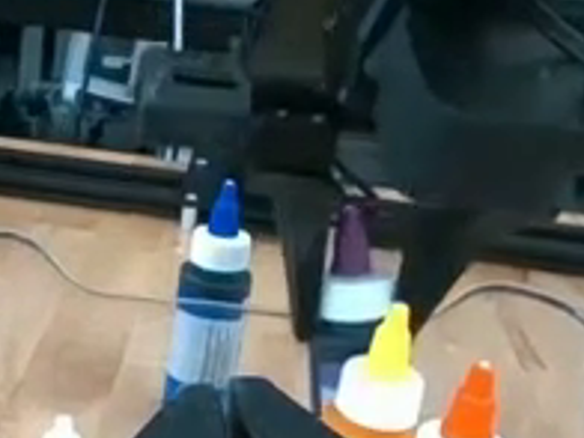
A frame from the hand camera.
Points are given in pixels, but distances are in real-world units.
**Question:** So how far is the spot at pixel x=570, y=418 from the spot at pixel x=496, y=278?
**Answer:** 8.8 inches

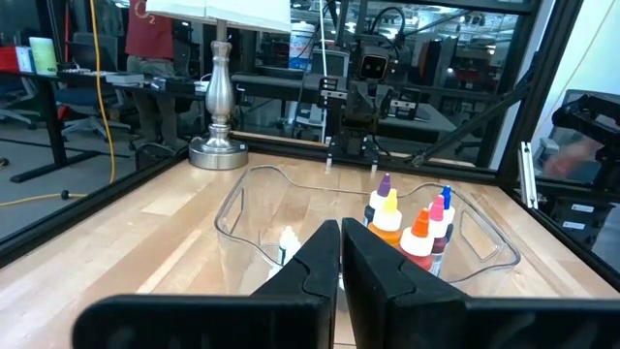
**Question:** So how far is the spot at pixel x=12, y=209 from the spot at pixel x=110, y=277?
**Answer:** 99.7 inches

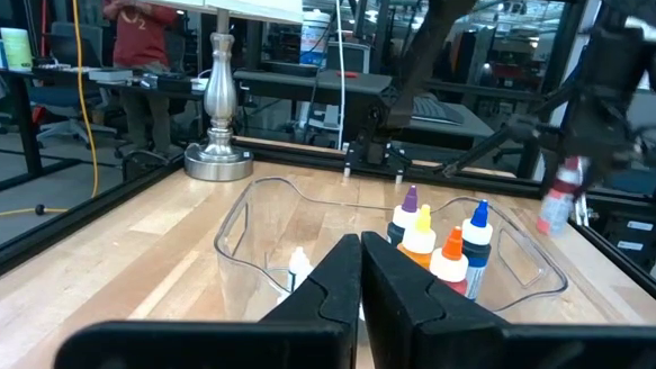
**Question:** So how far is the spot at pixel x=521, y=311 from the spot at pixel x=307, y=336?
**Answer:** 16.8 inches

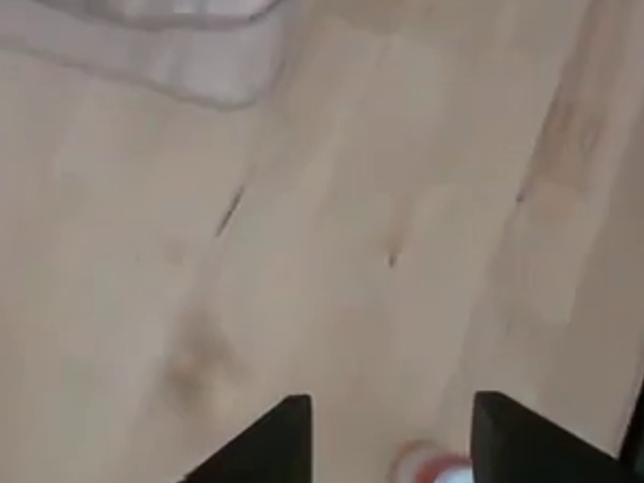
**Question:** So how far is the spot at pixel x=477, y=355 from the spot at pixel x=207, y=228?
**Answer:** 6.1 inches

